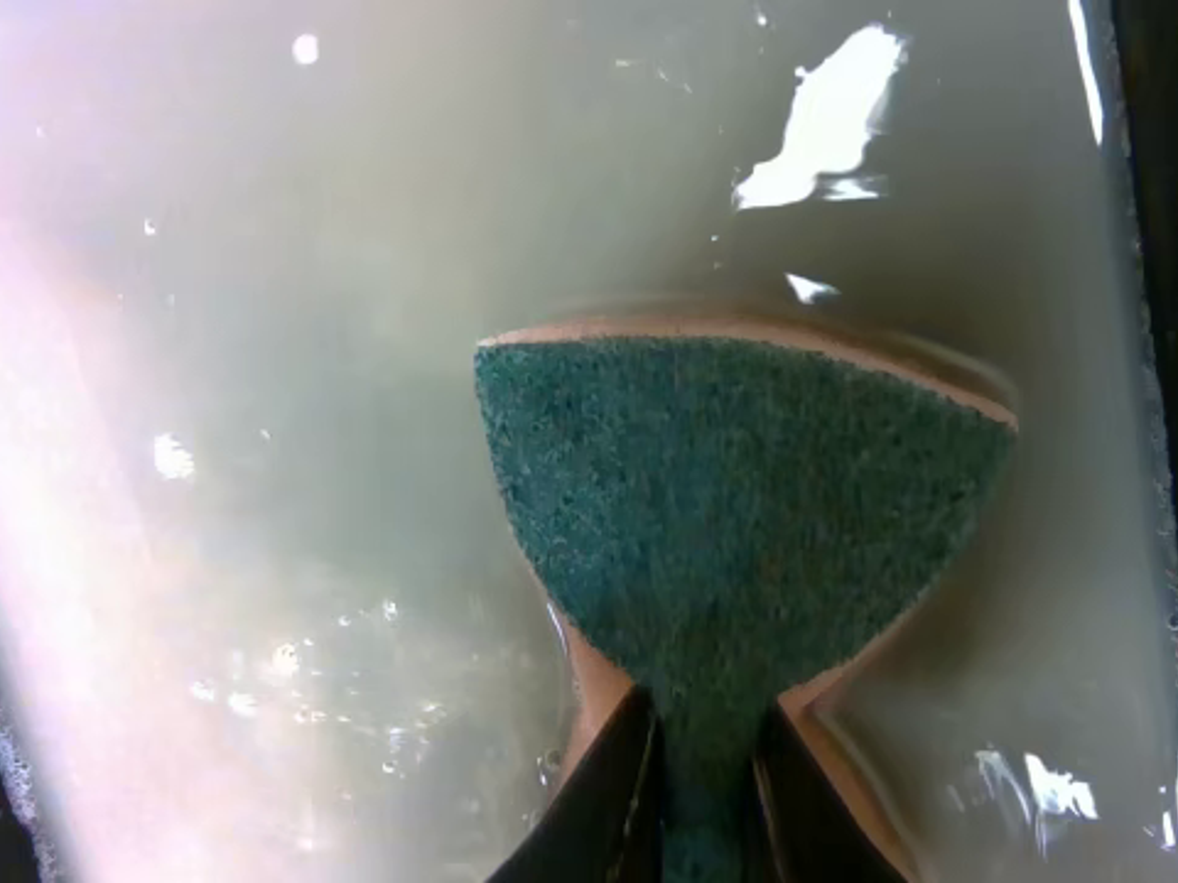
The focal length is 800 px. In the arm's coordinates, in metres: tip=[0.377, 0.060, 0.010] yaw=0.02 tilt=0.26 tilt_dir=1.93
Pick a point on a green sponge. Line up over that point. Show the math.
Green sponge: pixel (744, 467)
Where the gripper would land: (695, 730)
Offset right in the picture: about 0.006 m
Offset up in the picture: about 0.033 m
Picture right, in the arm's axes = (cos(yaw), sin(yaw)) = (cos(0.02), sin(0.02)) = (1.000, 0.020)
Picture up, in the arm's axes = (-sin(yaw), cos(yaw)) = (-0.020, 1.000)
Move = offset right * picture right + offset up * picture up = 0.006 * (1.000, 0.020) + 0.033 * (-0.020, 1.000) = (0.005, 0.033) m
Goal = tip + move = (0.377, 0.060) + (0.005, 0.033) = (0.382, 0.093) m
Length of the move = sqrt(0.005^2 + 0.033^2) = 0.033 m
Lined up before moving (within 0.02 m)? 0.033 >= 0.02, so no
